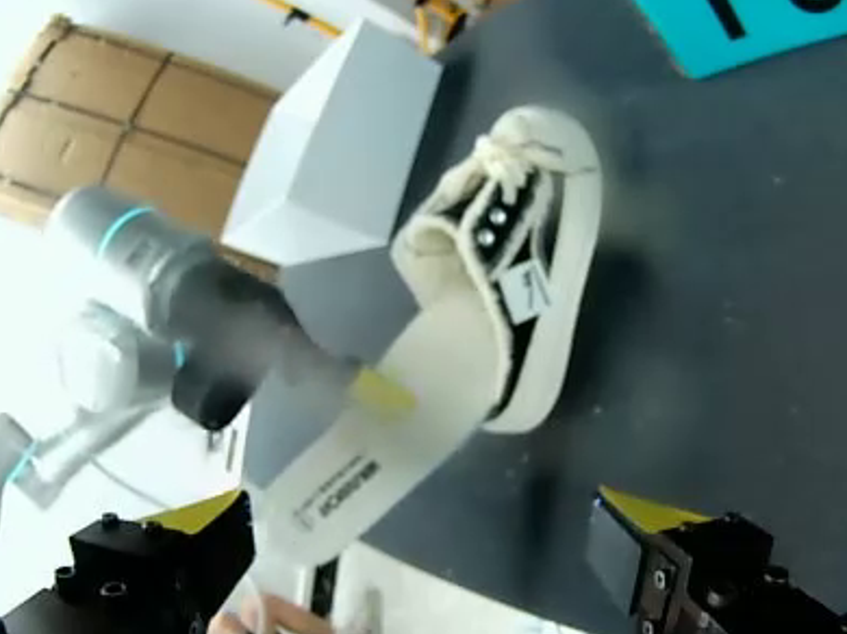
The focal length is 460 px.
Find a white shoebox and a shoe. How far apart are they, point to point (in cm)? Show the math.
White shoebox: at (329, 168), depth ≈ 50.4 cm
Shoe: at (507, 224), depth ≈ 28.4 cm
Difference across the image ≈ 20.5 cm
Depth difference = 50.4 - 28.4 = 22.0 cm
Straight-line distance = √(difference across the image² + depth difference²) = √(20.5² + 22.0²) = 30.1 cm
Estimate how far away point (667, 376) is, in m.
0.245
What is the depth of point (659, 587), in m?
0.070
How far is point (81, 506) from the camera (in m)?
1.207
